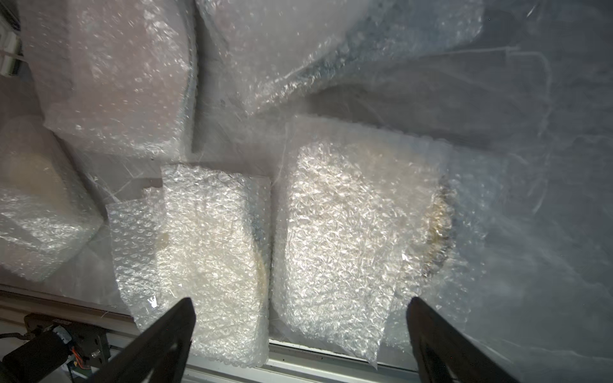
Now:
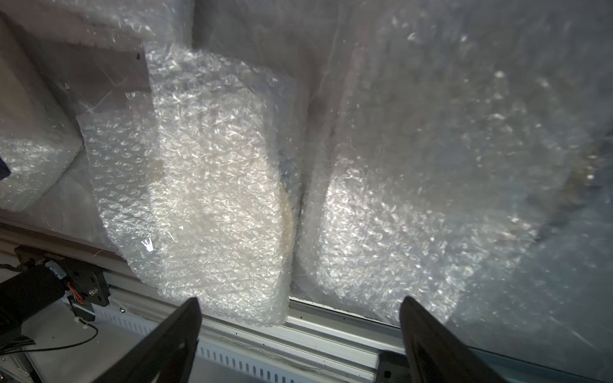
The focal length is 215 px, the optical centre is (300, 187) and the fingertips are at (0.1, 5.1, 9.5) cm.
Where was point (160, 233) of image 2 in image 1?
[163, 291]
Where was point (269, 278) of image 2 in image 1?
[250, 322]
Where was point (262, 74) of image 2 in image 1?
[236, 178]
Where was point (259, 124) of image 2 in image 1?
[236, 207]
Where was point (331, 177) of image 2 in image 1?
[286, 240]
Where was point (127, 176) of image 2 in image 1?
[139, 247]
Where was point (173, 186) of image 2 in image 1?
[175, 252]
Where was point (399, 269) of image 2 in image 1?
[341, 305]
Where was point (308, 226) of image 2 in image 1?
[276, 276]
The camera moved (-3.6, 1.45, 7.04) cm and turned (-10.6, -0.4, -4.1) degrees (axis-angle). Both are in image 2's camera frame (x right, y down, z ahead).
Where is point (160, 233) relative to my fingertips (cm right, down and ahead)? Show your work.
Match in image 1: (163, 291)
Lens distortion: small
Corrected for the turn = (163, 291) rotated by (10.6, 0.4, 4.1) degrees = (168, 236)
Shift in x = 168 − 160 = 8 px, too small to triangulate
Depth by eye ≈ 20.4 cm
Right of the camera ≈ -13.3 cm
Down from the camera ≈ 4.1 cm
From the fingertips = (right, down, depth) − fingertips = (-13.3, 4.1, 20.4) − (0.1, 5.1, 9.5) = (-13.4, -1.0, 10.9) cm
Between the fingers? no
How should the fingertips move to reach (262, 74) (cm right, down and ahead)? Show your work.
Match in image 1: (236, 178)
Lens distortion: small, but non-square pixels can throw off triangulation
Depth by eye ≈ 13.6 cm
Right of the camera ≈ -2.4 cm
Down from the camera ≈ -6.7 cm
From the fingertips = (right, down, depth) − fingertips = (-2.4, -6.7, 13.6) − (0.1, 5.1, 9.5) = (-2.5, -11.8, 4.1) cm
Between the fingers? no
